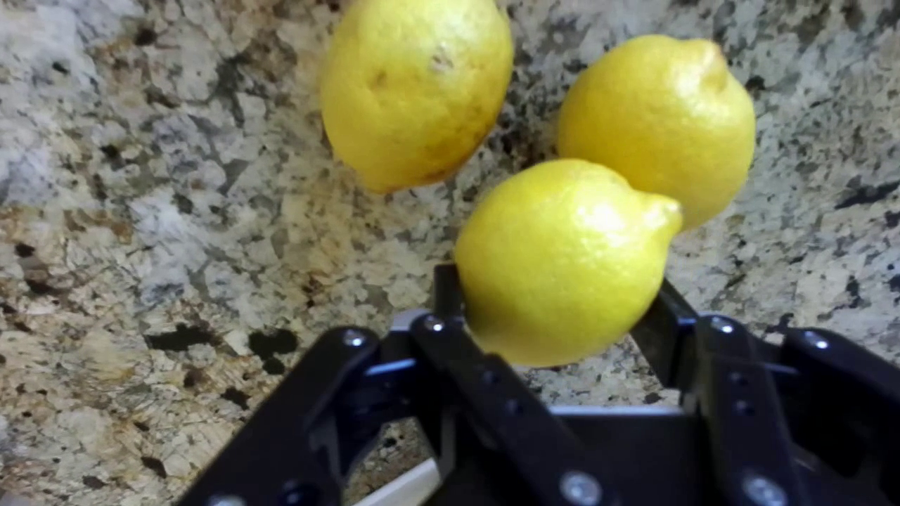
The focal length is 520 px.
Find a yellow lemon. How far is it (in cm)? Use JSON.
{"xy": [417, 71], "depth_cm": 13.5}
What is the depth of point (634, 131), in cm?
15.3
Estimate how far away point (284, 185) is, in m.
0.207
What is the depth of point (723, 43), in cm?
19.5
